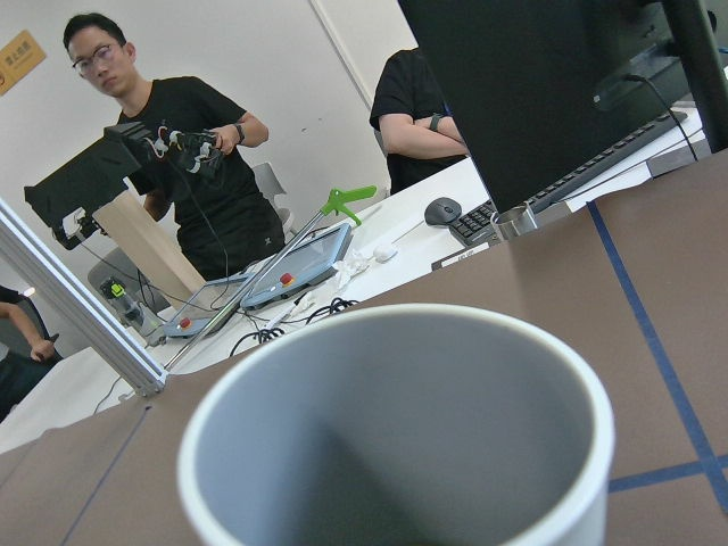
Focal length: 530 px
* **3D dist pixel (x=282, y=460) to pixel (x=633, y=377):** 39.1 centimeters
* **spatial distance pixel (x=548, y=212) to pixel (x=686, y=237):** 26.9 centimeters
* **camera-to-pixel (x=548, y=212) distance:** 79.9 centimeters
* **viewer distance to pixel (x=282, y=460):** 13.6 centimeters
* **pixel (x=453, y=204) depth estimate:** 112.7 centimeters
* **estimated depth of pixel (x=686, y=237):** 54.1 centimeters
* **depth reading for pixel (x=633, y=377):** 43.8 centimeters
